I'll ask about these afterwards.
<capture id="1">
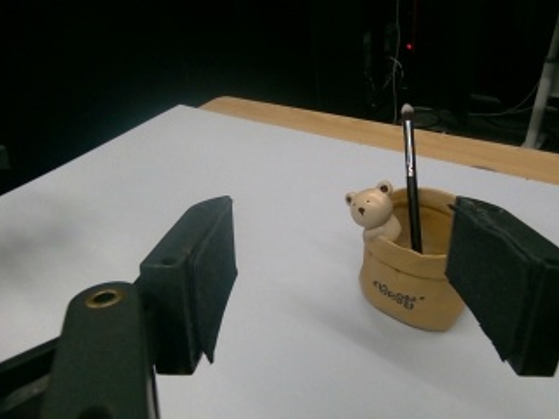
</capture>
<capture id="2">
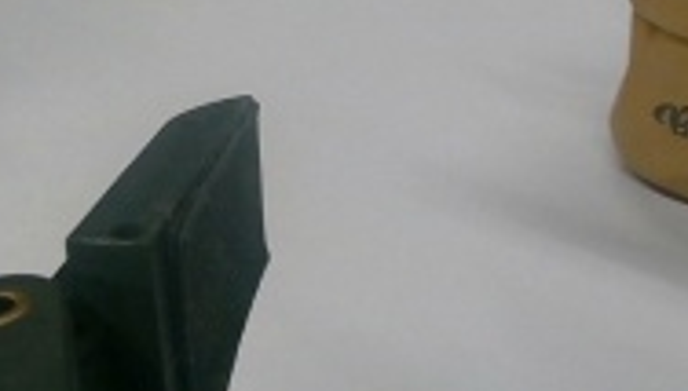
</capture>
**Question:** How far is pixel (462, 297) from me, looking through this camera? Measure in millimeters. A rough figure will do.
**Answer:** 233

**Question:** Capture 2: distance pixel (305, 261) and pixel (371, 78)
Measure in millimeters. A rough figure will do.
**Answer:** 110

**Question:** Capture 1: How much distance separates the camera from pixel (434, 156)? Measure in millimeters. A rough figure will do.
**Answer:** 475

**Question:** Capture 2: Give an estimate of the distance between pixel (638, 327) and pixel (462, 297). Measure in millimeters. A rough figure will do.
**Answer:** 50

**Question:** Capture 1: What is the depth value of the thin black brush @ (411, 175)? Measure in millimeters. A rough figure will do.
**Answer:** 265

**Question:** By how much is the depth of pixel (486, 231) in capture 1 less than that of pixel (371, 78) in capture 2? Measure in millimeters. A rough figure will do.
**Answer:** 261

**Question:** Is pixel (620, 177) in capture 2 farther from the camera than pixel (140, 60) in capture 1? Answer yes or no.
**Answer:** no

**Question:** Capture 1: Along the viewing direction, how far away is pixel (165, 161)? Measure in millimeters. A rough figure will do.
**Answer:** 557

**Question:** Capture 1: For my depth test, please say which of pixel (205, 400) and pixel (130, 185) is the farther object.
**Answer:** pixel (130, 185)

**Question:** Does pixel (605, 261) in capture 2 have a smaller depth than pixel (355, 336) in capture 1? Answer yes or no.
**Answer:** yes

